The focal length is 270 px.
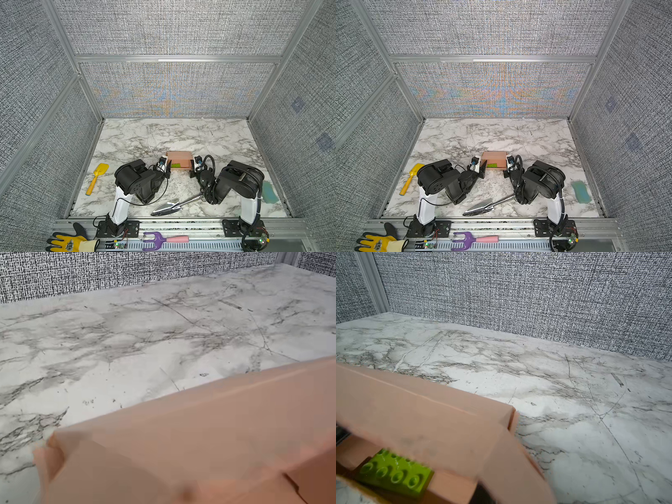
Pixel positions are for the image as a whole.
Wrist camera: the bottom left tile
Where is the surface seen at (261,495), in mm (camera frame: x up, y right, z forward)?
(-68, 55, 191)

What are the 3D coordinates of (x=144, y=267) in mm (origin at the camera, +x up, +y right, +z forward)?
(210, -51, 553)

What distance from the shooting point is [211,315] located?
41.7 cm

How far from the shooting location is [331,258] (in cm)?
69.1

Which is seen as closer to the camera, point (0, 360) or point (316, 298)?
point (0, 360)

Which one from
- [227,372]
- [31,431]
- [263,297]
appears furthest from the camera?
[263,297]

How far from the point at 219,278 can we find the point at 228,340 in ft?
0.838

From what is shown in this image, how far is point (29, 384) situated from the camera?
0.798 feet

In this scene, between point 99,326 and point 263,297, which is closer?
point 99,326

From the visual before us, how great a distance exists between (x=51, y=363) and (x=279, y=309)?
348 millimetres

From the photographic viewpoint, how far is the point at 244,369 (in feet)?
1.029

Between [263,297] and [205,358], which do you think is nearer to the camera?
[205,358]

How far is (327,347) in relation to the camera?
14.67 inches

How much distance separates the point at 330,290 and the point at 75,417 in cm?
51.5

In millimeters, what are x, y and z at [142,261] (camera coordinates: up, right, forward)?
(219, -54, 545)

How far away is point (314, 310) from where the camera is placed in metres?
0.468

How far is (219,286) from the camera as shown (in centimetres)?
52.9

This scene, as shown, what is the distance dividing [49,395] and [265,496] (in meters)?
0.180

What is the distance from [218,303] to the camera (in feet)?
1.506

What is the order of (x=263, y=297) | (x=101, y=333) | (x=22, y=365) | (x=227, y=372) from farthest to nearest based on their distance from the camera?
(x=263, y=297) → (x=101, y=333) → (x=227, y=372) → (x=22, y=365)

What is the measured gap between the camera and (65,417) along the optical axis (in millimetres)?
218

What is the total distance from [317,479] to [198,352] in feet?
0.562

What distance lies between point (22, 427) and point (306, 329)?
369 mm
